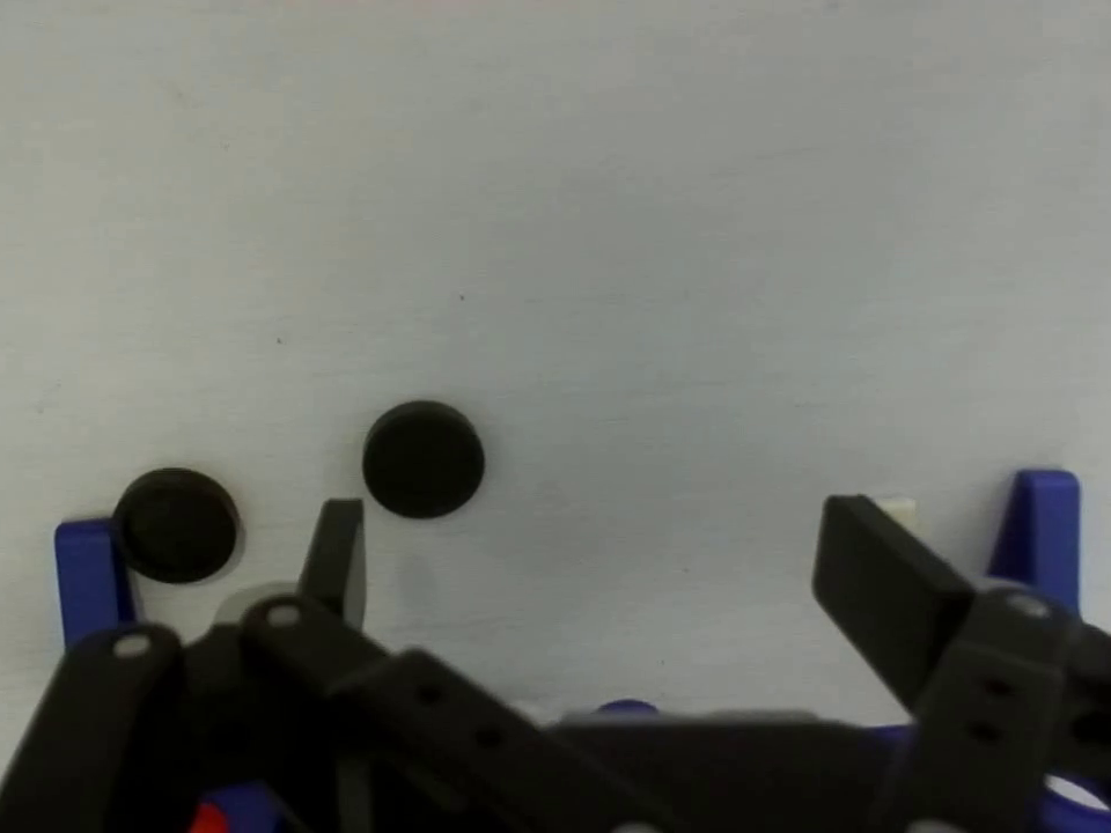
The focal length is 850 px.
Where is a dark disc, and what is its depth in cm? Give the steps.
Location: (424, 447)
Edges: (362, 460), (484, 460)
Apparent span = 484 - 362 = 122 px
True span ≈ 3.1 cm
Distance = focal length × true span / apparent span = 850 × 3.1 / 122 = 21.6 cm
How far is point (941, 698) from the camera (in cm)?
9.1
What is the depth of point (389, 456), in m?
0.213
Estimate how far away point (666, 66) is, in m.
0.186
